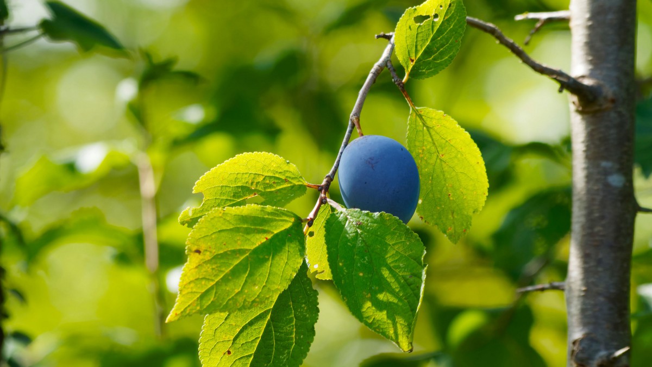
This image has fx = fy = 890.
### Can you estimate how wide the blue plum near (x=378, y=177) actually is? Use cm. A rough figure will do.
3 cm

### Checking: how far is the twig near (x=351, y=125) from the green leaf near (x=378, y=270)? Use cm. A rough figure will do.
5 cm

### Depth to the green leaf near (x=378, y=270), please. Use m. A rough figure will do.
0.26 m

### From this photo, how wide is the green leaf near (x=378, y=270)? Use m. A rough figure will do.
0.03 m

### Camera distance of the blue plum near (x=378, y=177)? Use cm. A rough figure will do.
29 cm

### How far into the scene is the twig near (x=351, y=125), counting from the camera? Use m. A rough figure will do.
0.27 m

